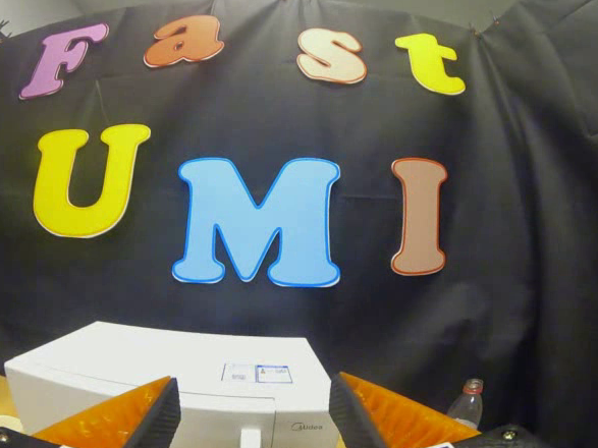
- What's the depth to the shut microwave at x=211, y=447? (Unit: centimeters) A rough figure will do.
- Approximately 27 centimetres.
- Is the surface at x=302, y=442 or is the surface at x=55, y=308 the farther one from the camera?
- The surface at x=55, y=308, it's more distant.
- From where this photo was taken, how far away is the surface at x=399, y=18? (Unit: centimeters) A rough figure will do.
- I'd estimate 87 centimetres.
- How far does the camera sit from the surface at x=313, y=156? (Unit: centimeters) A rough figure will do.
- 71 centimetres, roughly.
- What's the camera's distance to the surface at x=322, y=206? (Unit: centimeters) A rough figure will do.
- About 68 centimetres from the camera.
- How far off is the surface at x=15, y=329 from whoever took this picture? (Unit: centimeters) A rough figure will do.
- The camera is 56 centimetres from the surface at x=15, y=329.
